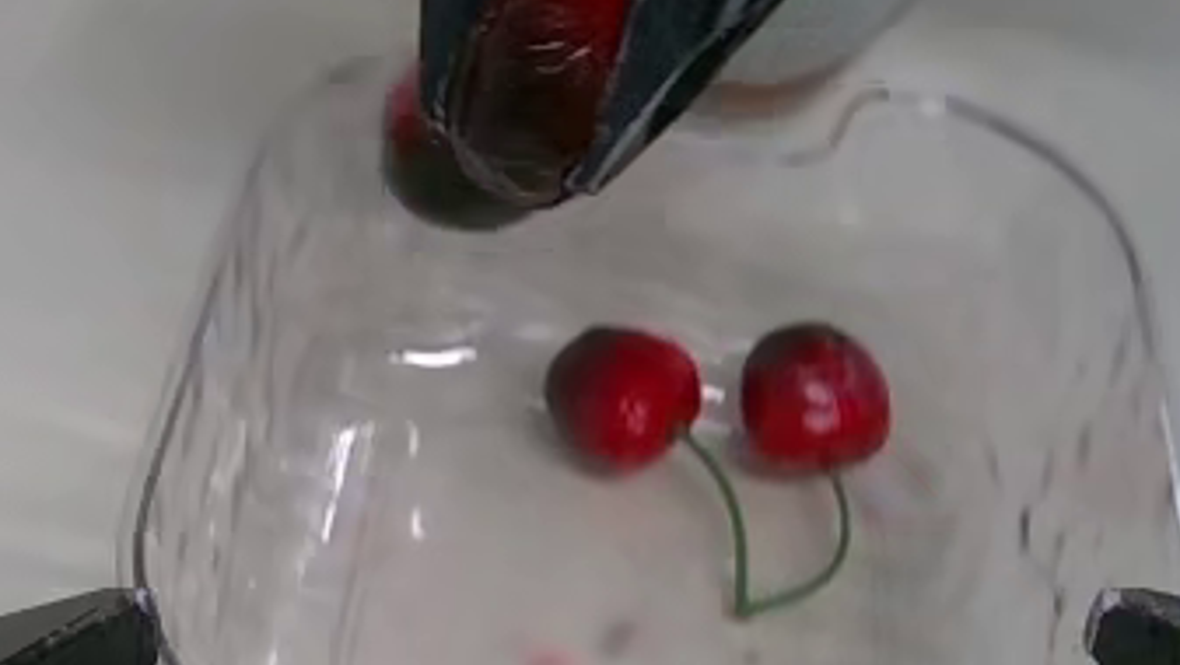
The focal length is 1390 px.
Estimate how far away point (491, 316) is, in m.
0.306
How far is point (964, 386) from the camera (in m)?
0.312
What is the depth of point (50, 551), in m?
0.267
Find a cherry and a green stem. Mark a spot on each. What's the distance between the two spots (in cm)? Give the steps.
Cherry: pixel (618, 390), depth ≈ 27.6 cm
Green stem: pixel (751, 603), depth ≈ 27.4 cm
Difference in the image plane ≈ 5.0 cm
Depth difference = 27.6 − 27.4 = 0.2 cm
Distance = √(difference in the image plane² + depth difference²) = √(5.0² + 0.2²) = 5.0 cm
